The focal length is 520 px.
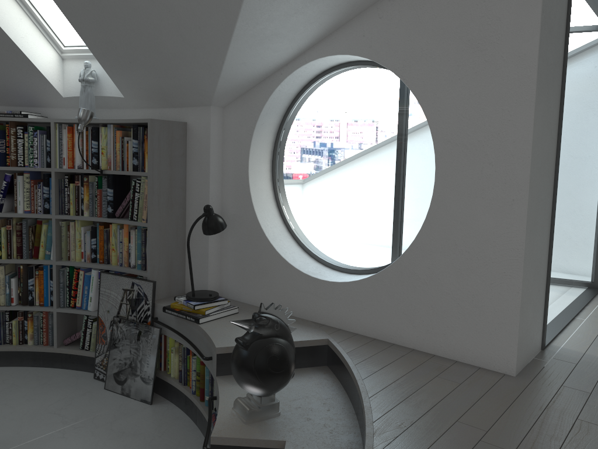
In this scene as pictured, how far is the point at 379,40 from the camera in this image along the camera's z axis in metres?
3.10

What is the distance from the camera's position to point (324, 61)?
11.4ft

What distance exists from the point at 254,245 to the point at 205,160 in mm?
746

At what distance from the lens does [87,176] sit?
4.16 metres

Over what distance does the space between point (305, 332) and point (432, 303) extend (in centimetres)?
83

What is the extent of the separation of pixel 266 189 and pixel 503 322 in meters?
1.97

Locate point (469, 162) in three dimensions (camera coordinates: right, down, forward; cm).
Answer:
(92, -25, 280)

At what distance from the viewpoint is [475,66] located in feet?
9.03

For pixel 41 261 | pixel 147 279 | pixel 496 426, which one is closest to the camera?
pixel 496 426

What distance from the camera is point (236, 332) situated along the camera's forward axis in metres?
3.26

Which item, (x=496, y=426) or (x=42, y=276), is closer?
(x=496, y=426)

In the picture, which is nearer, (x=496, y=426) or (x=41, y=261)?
(x=496, y=426)

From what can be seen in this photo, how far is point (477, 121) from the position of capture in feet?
9.06

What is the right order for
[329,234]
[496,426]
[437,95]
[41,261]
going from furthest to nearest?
1. [329,234]
2. [41,261]
3. [437,95]
4. [496,426]

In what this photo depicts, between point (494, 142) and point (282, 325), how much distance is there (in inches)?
57.2

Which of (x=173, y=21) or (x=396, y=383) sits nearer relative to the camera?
(x=396, y=383)

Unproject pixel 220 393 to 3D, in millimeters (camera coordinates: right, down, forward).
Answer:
(-424, 996, 2794)

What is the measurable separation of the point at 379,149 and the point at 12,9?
20401 mm

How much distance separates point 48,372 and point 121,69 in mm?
2510

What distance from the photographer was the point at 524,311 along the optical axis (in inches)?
108

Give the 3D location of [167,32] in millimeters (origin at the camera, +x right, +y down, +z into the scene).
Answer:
(-817, -1094, 3212)

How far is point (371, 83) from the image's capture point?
33.7 metres

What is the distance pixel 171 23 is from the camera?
3112 mm
